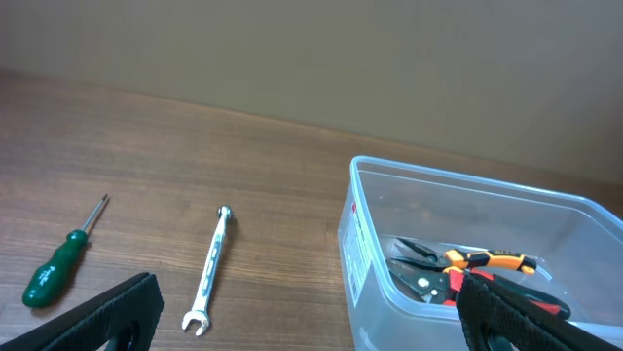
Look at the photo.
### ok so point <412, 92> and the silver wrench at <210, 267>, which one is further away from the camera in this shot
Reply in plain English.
The farther one is point <412, 92>.

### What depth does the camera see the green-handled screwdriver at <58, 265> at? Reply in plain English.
The camera is 25.0 cm from the green-handled screwdriver at <58, 265>.

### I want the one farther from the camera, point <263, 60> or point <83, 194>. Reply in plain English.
It would be point <263, 60>.

